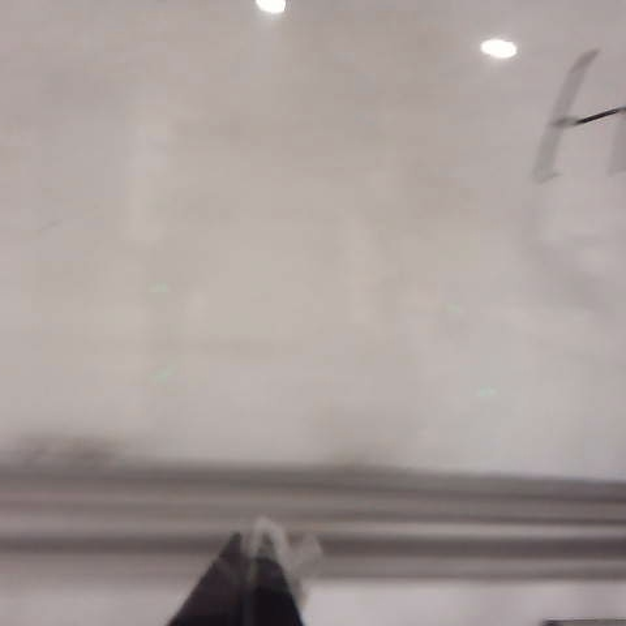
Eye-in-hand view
(1) What's the z-distance of the board at [268, 261] from the camera? Tell me briefly.
Solution: About 16.0 inches from the camera.
